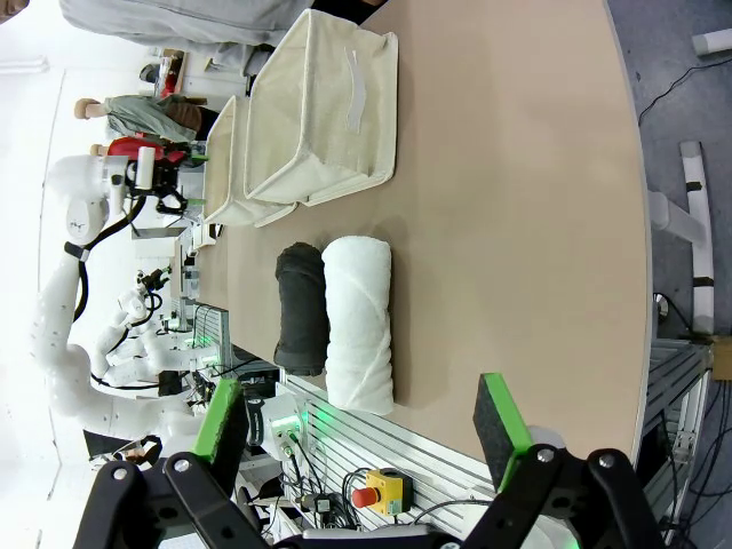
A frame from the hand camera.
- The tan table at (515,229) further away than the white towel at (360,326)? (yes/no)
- No
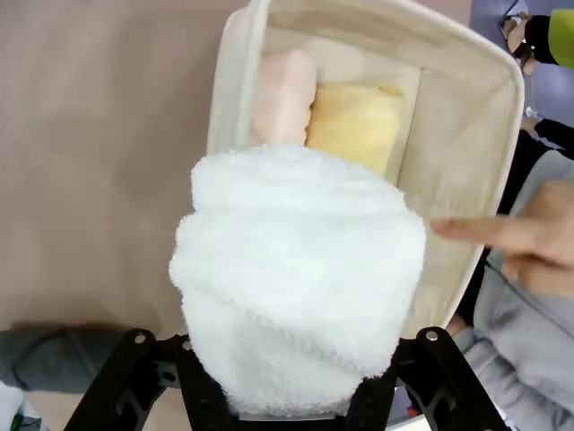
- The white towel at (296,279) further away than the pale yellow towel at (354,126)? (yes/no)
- No
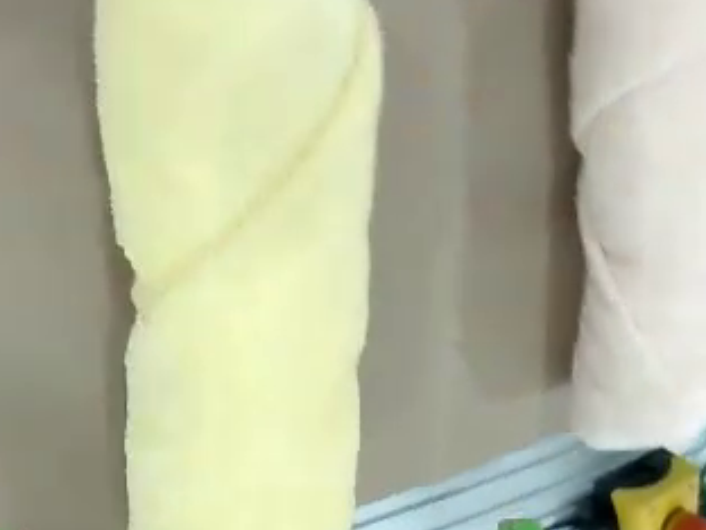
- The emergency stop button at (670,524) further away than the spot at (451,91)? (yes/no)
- Yes
